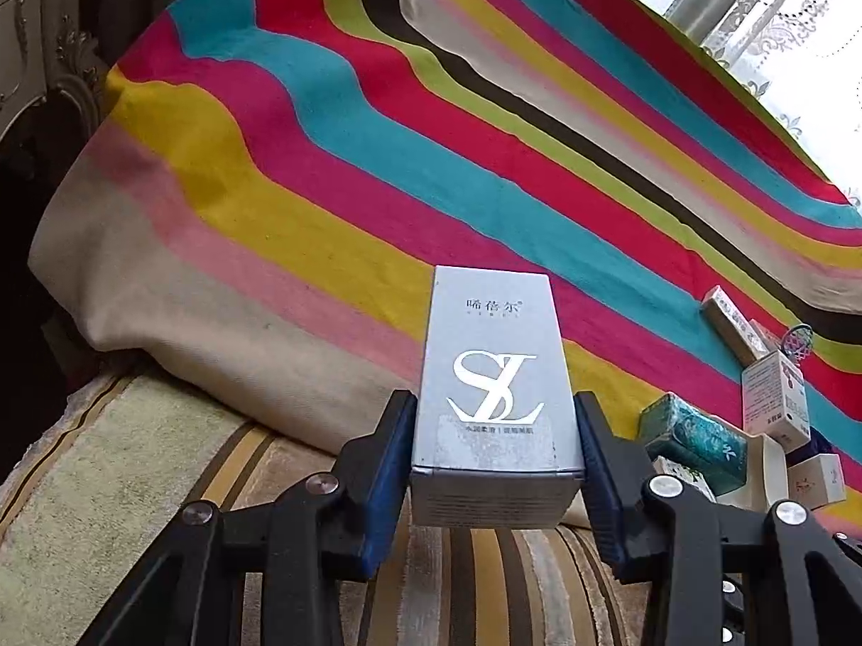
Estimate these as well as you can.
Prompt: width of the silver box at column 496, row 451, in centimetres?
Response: Approx. 4.0 centimetres.

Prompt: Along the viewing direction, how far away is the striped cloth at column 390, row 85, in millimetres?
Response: Approx. 297 millimetres.

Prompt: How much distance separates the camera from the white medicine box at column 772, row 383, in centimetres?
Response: Approx. 26.8 centimetres.

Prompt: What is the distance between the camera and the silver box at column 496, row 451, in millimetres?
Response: Approx. 96 millimetres.

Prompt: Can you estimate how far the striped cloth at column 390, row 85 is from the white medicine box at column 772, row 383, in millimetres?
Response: Approx. 359 millimetres.

